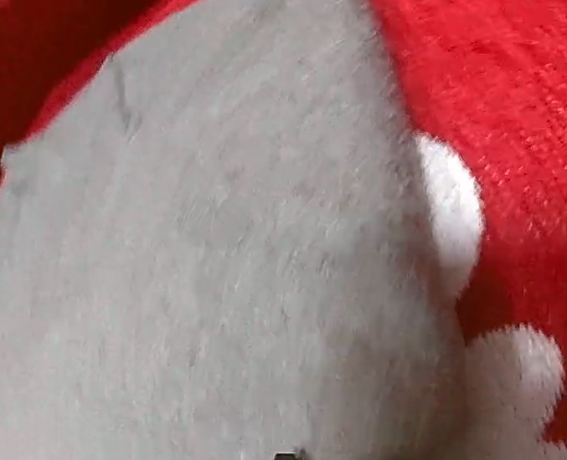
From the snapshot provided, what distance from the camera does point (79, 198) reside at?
23.0 centimetres

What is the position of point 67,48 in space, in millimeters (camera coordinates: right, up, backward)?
(-116, 103, -251)

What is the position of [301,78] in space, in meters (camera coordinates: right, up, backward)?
(0.005, 0.047, -0.152)

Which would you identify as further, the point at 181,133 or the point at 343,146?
the point at 181,133

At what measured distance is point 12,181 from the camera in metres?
0.29

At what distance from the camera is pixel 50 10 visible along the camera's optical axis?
0.719 feet

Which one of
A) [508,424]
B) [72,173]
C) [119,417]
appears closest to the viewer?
[508,424]

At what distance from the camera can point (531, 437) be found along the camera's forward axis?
0.11 meters

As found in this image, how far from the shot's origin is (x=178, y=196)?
0.18 m

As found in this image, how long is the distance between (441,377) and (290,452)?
0.155 ft

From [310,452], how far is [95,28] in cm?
23.2

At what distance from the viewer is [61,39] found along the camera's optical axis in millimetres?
242

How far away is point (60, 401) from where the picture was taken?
214 millimetres

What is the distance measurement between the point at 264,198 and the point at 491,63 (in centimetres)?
7.8

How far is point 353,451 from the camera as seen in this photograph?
121 millimetres

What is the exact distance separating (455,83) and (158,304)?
0.397 ft

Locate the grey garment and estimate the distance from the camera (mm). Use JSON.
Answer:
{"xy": [181, 290], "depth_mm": 169}

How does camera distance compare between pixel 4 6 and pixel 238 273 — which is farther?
pixel 4 6
